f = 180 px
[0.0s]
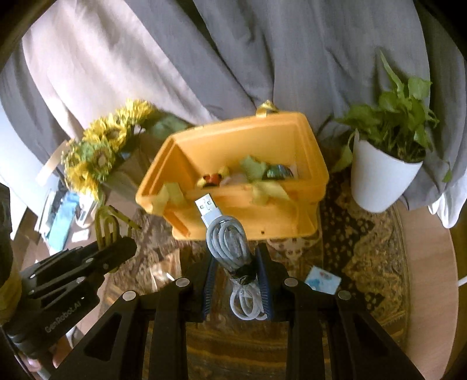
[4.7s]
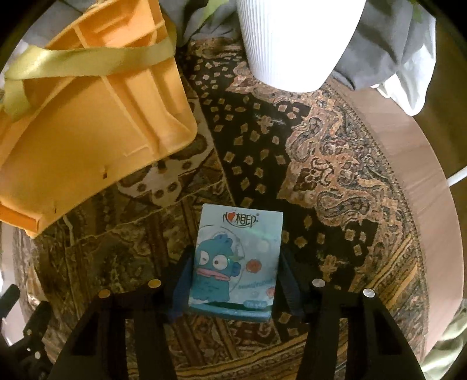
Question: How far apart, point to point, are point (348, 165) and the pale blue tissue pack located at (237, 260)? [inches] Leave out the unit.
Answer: 5.4

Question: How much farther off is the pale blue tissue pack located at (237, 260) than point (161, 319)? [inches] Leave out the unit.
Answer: 1.8

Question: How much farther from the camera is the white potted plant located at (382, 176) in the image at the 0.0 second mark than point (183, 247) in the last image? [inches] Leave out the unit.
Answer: 3.1

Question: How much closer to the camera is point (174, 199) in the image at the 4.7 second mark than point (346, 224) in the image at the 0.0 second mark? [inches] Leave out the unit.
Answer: 6.0

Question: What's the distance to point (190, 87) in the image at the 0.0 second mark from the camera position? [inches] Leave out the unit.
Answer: 15.6

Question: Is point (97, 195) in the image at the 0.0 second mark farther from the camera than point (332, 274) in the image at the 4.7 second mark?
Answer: Yes

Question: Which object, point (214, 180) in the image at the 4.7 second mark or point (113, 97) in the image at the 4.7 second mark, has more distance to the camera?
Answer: point (214, 180) in the image at the 4.7 second mark

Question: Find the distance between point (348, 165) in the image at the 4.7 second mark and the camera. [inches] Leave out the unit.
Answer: 5.9

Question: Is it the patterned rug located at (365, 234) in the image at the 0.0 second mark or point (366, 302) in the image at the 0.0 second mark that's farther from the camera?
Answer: patterned rug located at (365, 234) in the image at the 0.0 second mark

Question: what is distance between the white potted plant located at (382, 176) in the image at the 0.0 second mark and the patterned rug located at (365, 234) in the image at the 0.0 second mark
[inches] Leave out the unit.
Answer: 4.7

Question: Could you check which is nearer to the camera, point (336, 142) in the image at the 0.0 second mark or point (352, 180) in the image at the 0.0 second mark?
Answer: point (352, 180) in the image at the 0.0 second mark

